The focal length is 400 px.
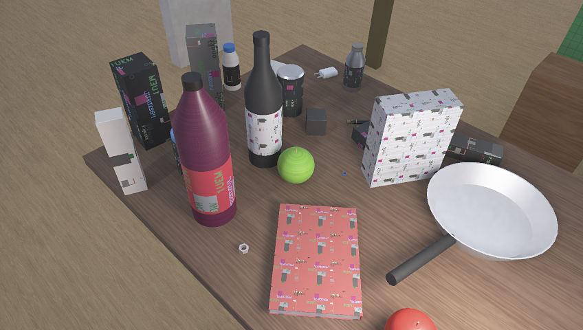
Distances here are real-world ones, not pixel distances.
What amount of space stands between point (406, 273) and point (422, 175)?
29.2 centimetres

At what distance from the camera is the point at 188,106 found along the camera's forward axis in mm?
607

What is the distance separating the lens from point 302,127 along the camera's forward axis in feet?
3.30

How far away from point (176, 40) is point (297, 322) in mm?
2482

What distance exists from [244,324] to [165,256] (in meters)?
1.24

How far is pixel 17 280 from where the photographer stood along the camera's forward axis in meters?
1.70

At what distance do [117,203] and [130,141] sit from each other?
1.40 m

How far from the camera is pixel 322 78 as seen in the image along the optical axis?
1165 millimetres

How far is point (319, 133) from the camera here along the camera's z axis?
0.98m

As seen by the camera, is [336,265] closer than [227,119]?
Yes

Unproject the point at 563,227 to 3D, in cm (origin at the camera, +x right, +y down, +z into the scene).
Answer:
(54.1, 12.5, 80.1)

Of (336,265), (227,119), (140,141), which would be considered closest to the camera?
(336,265)

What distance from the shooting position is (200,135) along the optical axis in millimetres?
620

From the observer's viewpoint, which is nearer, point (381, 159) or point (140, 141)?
point (381, 159)

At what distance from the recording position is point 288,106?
1.00 metres

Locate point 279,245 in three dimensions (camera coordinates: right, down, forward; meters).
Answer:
(-0.022, 0.148, 0.736)

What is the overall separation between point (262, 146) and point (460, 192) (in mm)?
432

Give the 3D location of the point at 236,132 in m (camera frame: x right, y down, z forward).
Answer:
(-0.135, -0.080, 0.986)

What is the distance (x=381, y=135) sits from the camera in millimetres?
767

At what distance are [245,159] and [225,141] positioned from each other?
0.25 meters

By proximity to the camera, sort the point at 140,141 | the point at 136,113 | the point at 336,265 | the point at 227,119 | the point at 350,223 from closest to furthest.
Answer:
1. the point at 336,265
2. the point at 350,223
3. the point at 136,113
4. the point at 140,141
5. the point at 227,119

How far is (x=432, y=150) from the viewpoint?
82.4cm

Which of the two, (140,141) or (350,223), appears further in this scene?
(140,141)
